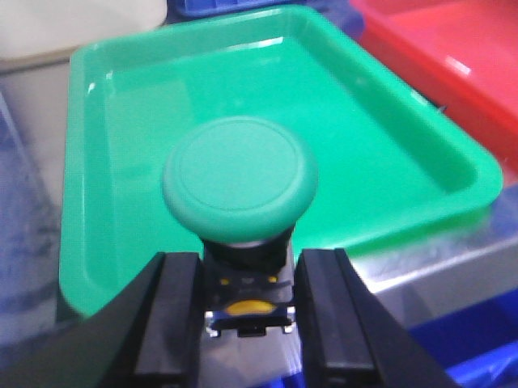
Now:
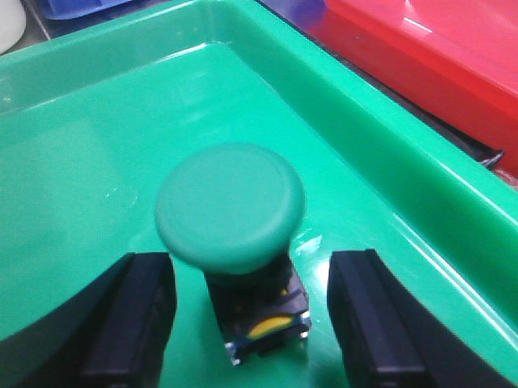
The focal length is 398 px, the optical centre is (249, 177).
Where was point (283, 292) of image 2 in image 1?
moved
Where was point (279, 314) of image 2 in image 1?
moved
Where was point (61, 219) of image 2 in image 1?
[191, 113]
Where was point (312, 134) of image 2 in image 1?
[340, 90]
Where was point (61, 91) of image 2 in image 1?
[189, 53]
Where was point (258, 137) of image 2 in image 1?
[308, 89]
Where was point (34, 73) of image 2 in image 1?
[177, 40]
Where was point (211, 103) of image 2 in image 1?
[281, 70]
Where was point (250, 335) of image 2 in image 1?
moved
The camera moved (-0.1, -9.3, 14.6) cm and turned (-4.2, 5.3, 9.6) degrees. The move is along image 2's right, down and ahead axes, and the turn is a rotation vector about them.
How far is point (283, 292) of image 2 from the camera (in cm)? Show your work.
Same point in image 1: it moved, so can't triangulate
Depth ≈ 11.8 cm
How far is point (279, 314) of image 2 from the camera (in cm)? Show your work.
Same point in image 1: it moved, so can't triangulate
Depth ≈ 11.6 cm
